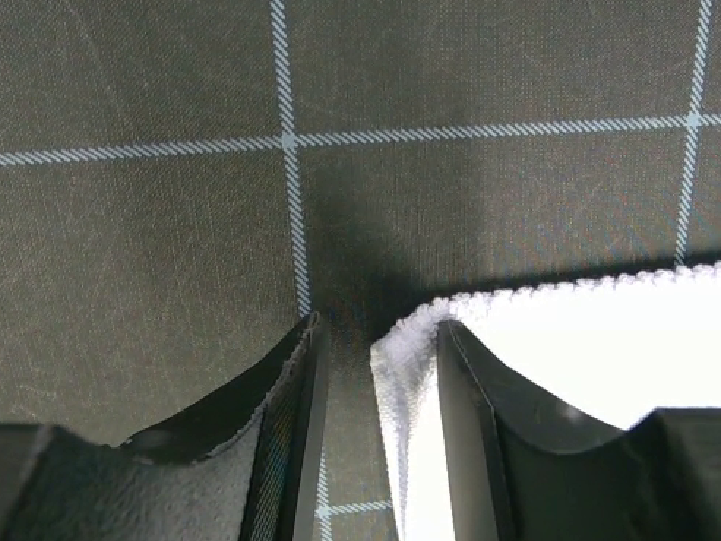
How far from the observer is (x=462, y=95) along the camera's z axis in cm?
13.8

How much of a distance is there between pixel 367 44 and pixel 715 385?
0.138 m

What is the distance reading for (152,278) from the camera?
0.484 ft

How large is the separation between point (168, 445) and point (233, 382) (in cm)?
3.0

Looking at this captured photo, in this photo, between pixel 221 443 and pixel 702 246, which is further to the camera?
pixel 702 246

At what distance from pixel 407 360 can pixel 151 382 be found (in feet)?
0.224

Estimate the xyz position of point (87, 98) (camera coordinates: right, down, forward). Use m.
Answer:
(-0.063, -0.039, 0.134)

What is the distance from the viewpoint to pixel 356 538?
0.175 meters

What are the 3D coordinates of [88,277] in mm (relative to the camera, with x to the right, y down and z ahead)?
(-68, 2, 147)

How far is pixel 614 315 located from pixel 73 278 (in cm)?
14.2

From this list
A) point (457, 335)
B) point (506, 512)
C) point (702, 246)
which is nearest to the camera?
point (506, 512)

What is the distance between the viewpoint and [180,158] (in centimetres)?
13.9

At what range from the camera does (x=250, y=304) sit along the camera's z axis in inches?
5.95

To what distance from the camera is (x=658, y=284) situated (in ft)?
0.501

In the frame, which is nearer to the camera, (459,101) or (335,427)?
(459,101)

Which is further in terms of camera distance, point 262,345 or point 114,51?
point 262,345

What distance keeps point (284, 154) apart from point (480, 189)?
0.163 feet

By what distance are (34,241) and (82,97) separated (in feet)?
0.123

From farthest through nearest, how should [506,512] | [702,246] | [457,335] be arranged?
1. [702,246]
2. [457,335]
3. [506,512]

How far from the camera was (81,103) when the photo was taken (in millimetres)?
134

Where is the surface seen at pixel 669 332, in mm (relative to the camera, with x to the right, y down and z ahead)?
(87, 18, 157)

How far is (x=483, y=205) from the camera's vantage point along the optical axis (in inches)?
5.76

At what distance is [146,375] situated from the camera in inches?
6.11
